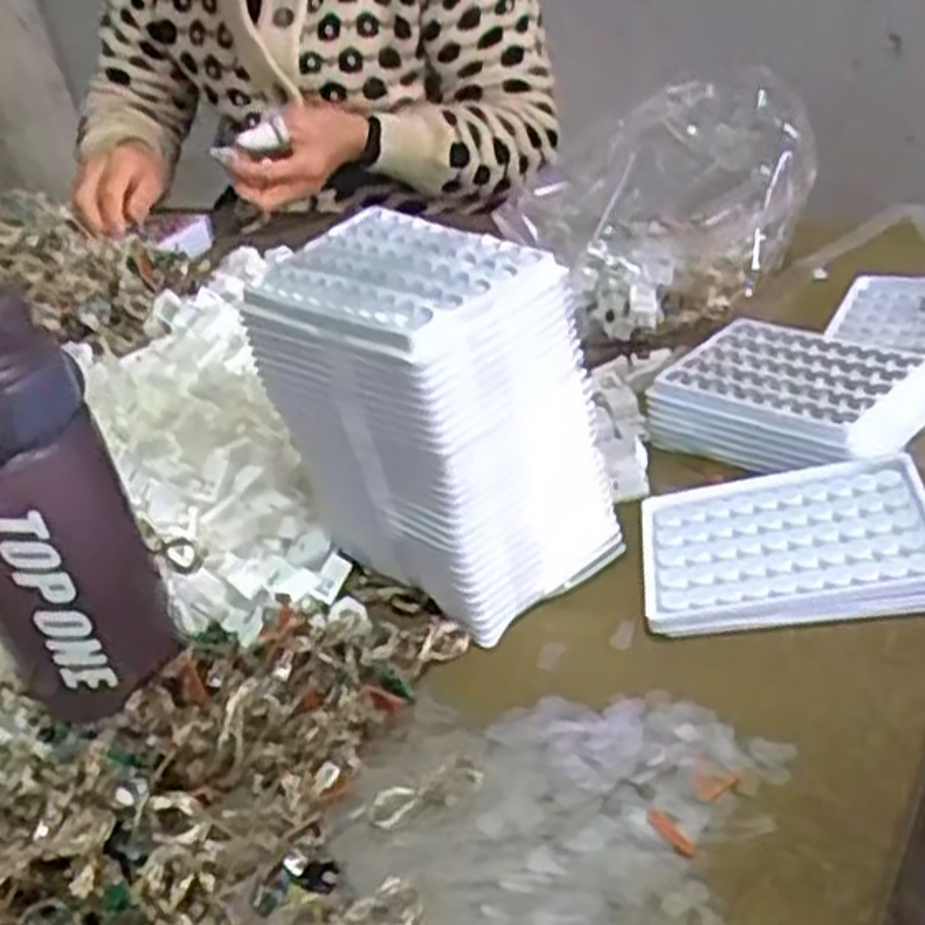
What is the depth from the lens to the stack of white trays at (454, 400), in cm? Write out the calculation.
Opposite edges: (363, 211), (535, 605)
Actual span parallel to the image plane ≈ 20.0 cm
Apparent span = sqrt((535 - 363)^2 + (605 - 211)^2) = 430 px
Focal length ≈ 1120 px
Depth = focal length * actual span / apparent span = 1120 * 20.0 / 430 = 52.1 cm
